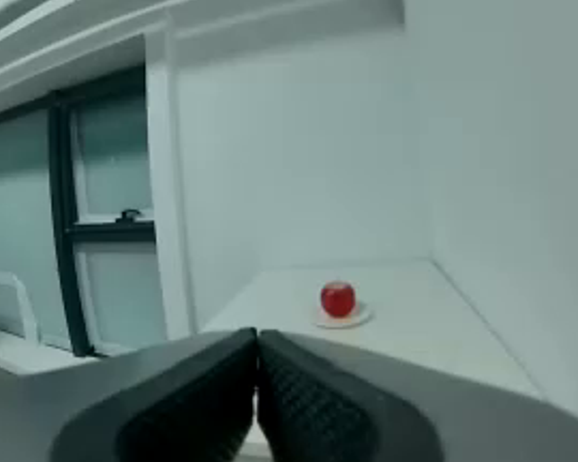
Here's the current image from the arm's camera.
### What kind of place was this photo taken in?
It was taken indoors, in a room with plain pale walls and a dark-framed window on the left.

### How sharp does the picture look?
The picture is somewhat soft and blurry, with little fine detail.

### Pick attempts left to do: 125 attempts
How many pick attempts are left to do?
There are 125 pick attempts left to do.

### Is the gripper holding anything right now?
No, the gripper's fingers are together with nothing visible between them.

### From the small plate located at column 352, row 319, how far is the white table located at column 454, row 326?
21.2 centimeters.

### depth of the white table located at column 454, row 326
63.0 centimeters.

